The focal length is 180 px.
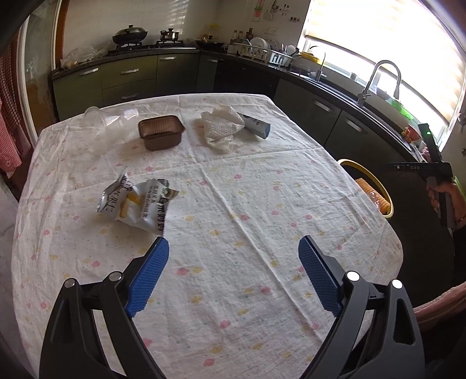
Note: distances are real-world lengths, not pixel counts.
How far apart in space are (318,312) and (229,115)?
322mm

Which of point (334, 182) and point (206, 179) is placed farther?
point (334, 182)

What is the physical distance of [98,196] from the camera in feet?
0.55

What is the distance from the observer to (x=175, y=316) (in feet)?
0.37

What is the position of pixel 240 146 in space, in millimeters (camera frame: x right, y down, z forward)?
(15, -76, 287)

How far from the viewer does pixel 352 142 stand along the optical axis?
67.2 centimetres

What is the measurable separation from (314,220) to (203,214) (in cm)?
13.9

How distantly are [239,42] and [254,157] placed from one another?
1.61 metres

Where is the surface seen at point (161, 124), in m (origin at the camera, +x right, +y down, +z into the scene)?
(-0.118, -0.113, 0.269)

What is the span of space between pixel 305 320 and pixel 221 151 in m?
0.25

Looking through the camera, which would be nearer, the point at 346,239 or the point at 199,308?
the point at 199,308

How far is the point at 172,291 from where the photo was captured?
4.97 inches

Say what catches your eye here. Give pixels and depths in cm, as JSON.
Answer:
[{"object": "table", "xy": [261, 291], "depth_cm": 14.1}]

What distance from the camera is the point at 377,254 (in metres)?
0.19

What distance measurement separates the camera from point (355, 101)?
914mm

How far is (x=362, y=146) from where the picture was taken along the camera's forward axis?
63.7cm

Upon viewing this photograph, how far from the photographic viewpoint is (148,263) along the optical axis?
0.260ft

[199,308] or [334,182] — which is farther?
[334,182]
